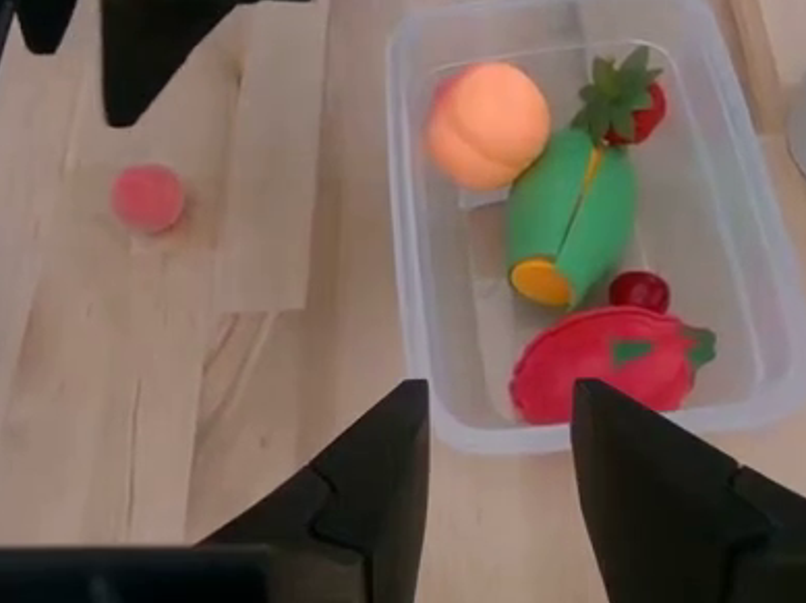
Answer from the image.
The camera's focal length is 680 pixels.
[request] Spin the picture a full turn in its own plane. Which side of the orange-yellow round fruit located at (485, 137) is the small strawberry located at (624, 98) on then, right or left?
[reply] Right.
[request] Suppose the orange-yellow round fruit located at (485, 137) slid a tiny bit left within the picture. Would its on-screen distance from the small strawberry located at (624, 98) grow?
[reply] Yes.
